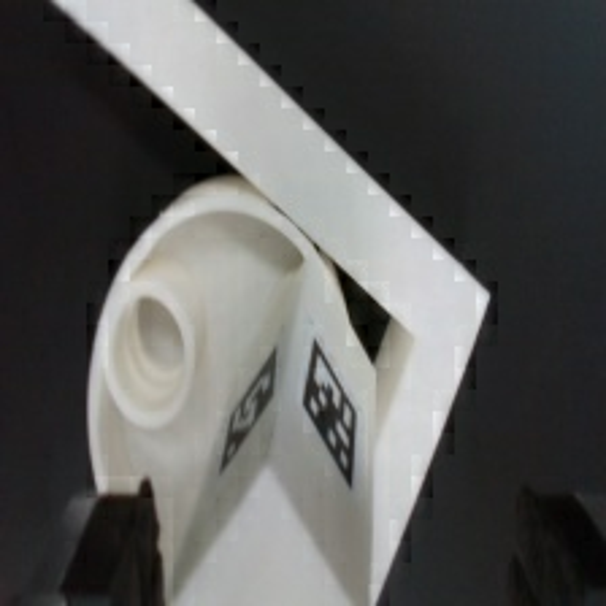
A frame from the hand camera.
How far away from the viewer does the point at (x=309, y=163) sit, in cm? Answer in JSON.
Answer: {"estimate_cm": 14.8}
The point at (x=325, y=128) is it farther from camera than the point at (x=285, y=190)? Answer in JSON.
Answer: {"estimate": true}
From this vantage point, how far off is the point at (x=588, y=255), in cm? Answer in JSON.
Answer: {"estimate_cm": 18.7}
How far from the camera would you say the point at (x=112, y=206) is, in cm? Answer in JSON.
Answer: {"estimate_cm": 17.7}
Which is farther out, the point at (x=591, y=255) or the point at (x=307, y=396)? Answer in JSON.
Answer: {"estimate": "point at (x=591, y=255)"}
